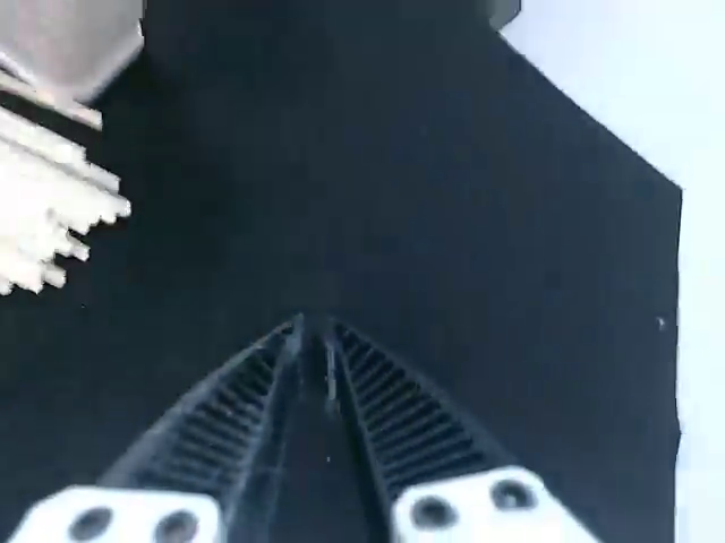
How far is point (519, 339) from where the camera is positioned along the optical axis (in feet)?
1.312

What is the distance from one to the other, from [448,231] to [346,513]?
0.674ft

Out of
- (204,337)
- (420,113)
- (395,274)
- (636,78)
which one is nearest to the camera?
(204,337)

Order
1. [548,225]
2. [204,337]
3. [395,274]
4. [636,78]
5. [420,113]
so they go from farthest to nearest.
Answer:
[636,78] → [548,225] → [420,113] → [395,274] → [204,337]

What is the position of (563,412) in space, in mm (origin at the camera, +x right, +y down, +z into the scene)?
(164, 116, 407)

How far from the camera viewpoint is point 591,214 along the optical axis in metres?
0.485

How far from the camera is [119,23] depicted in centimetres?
25.4

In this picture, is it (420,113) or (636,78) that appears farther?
(636,78)

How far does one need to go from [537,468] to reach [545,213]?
0.210 metres

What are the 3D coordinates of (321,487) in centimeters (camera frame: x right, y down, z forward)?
(-2.0, 12.5, 29.1)

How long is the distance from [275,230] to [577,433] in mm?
290

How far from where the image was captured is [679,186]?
23.26 inches

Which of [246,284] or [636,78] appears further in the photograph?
[636,78]

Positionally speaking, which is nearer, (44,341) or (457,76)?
(44,341)

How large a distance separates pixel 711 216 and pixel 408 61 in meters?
0.398

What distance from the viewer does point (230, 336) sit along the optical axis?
0.933 ft

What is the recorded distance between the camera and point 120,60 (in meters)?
0.286

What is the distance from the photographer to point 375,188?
360 millimetres

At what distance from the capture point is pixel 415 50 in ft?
1.350

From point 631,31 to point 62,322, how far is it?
79.2cm

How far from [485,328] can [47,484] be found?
28.6cm

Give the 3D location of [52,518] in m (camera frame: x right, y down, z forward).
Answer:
(-0.043, 0.036, 0.072)

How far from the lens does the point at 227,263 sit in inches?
11.52
